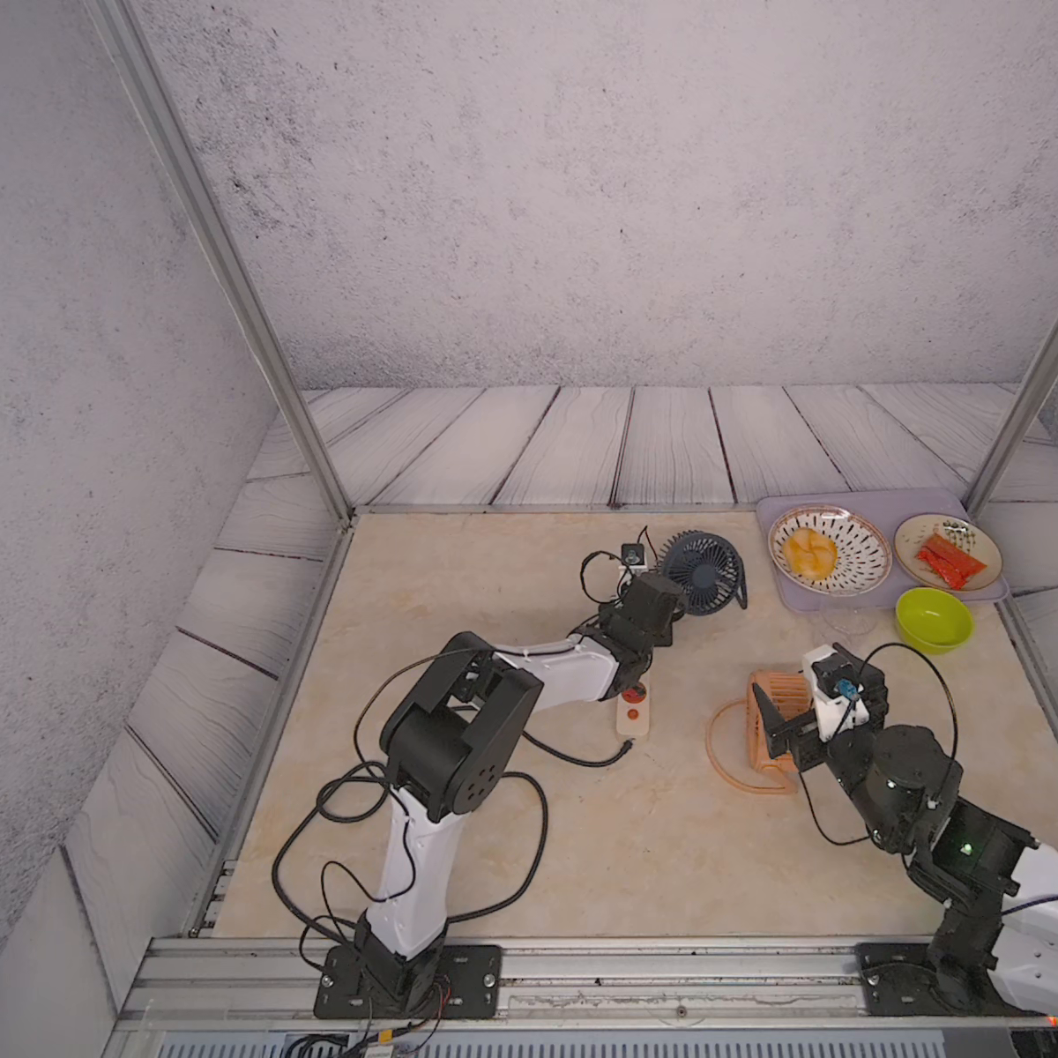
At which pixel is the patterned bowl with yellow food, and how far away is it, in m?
(831, 550), 1.132 m
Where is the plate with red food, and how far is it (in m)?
(940, 551), 1.131 m
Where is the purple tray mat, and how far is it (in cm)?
(894, 584), 108.7 cm
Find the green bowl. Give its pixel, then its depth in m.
(929, 620), 1.040 m
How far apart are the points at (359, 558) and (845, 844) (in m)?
0.895
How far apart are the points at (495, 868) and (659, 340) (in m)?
0.773
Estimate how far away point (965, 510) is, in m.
1.224
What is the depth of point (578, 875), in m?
0.826
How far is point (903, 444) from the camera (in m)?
1.170
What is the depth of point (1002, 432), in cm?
113.1
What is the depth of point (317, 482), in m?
1.186
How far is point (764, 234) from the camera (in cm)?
90.0
